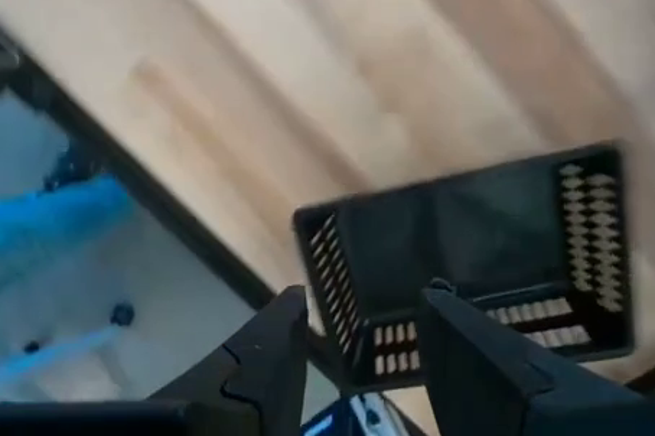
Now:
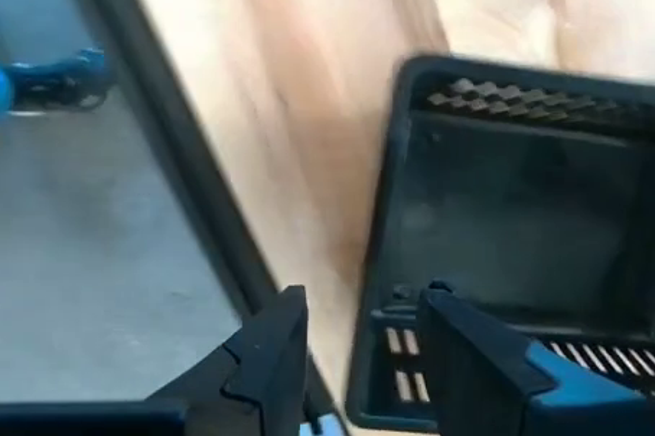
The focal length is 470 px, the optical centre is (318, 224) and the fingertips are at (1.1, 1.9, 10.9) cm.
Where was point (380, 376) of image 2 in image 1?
[365, 361]
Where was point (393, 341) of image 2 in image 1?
[378, 337]
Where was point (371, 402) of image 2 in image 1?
[356, 379]
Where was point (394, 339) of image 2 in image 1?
[379, 336]
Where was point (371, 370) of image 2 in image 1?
[359, 359]
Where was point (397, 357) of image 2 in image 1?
[378, 347]
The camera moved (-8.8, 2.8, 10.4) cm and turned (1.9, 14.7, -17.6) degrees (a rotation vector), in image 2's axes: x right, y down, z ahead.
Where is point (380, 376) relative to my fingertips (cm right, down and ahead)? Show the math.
Same point in image 1: (365, 361)
Lens distortion: small
Corrected for the turn = (365, 361) rotated by (-1.9, -14.7, 17.6) degrees = (198, 370)
Parallax in x = 198 - 380 = -182 px
Pixels from centre = 198 - 318 = -120 px
Depth = (focal length * move right - pixels from centre * move ahead) / parallax = (470 * (-8.8) - (-120) * 10.4) / (-182) = (-4136 - (-1248)) / (-182) = -2888 / (-182) = 15.9 cm
Right of the camera = (x - centre x) * depth / focal length = (380 - 318) * 15.9 / 470 = 2.1 cm
Down from the camera = (y - centre y) * depth / focal length = (376 - 224) * 15.9 / 470 = 5.1 cm
From the fingertips = (right, down, depth) - fingertips = (2.1, 5.1, 15.9) - (1.1, 1.9, 10.9) = (1.0, 3.2, 5.0) cm
Between the fingers? no
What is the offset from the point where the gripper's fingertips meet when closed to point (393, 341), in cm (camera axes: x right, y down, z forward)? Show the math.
Same point in image 1: (378, 337)
Lens distortion: small
Corrected for the turn = (378, 337) rotated by (-1.9, -14.7, 17.6) degrees = (218, 349)
Parallax in x = 218 - 393 = -175 px
Pixels from centre = 218 - 318 = -100 px
Depth = (focal length * move right - pixels from centre * move ahead) / parallax = (470 * (-8.8) - (-100) * 10.4) / (-175) = (-4136 - (-1040)) / (-175) = -3096 / (-175) = 17.7 cm
Right of the camera = (x - centre x) * depth / focal length = (393 - 318) * 17.7 / 470 = 2.8 cm
Down from the camera = (y - centre y) * depth / focal length = (341 - 224) * 17.7 / 470 = 4.4 cm
From the fingertips = (right, down, depth) - fingertips = (2.8, 4.4, 17.7) - (1.1, 1.9, 10.9) = (1.7, 2.5, 6.8) cm
Between the fingers? no
